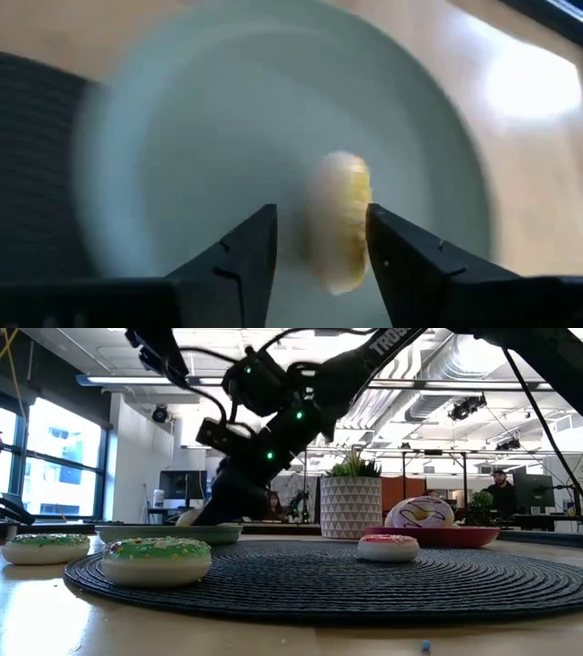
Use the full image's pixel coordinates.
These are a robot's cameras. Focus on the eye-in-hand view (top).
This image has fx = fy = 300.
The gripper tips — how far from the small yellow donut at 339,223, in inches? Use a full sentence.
The gap from the gripper tips to the small yellow donut at 339,223 is around 0.3 in.
